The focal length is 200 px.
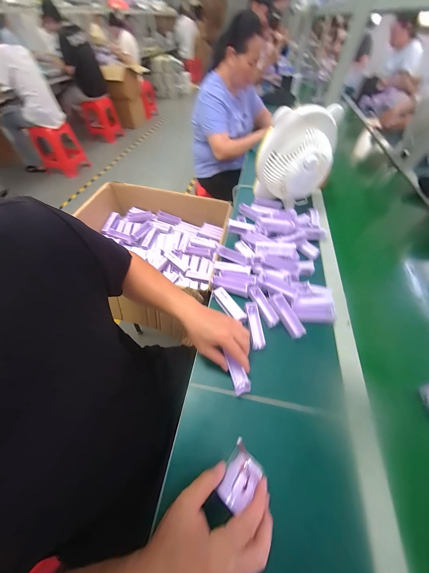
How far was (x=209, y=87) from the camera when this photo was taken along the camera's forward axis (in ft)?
3.243

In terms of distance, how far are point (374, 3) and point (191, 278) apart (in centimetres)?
107.2

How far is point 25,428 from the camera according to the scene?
37.6 centimetres

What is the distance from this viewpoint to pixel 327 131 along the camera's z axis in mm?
601

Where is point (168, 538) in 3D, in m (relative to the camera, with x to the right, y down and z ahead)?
(-0.052, 0.284, 0.225)

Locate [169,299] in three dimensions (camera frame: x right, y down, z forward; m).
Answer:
(-0.092, 0.025, 0.402)

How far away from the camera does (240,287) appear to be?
498 mm

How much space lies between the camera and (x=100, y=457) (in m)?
0.385

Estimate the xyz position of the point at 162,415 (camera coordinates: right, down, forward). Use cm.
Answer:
(-12.9, 32.1, 49.7)

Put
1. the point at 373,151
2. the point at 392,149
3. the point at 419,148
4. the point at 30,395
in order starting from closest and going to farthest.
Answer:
the point at 30,395, the point at 419,148, the point at 392,149, the point at 373,151

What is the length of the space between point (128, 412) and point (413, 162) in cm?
163.0

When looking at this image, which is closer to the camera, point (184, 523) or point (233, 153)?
point (184, 523)

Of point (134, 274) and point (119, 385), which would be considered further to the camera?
point (119, 385)

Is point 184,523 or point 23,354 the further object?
point 23,354

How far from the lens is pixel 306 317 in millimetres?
470

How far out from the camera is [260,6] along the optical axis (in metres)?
1.596

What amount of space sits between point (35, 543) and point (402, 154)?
1791 mm

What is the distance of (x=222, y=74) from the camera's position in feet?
3.381

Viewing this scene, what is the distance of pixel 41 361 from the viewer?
0.473m

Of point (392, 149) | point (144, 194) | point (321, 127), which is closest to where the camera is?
point (321, 127)

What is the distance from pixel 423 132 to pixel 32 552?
1.783m

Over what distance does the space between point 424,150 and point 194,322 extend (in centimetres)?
141.3

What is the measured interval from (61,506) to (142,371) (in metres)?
0.282
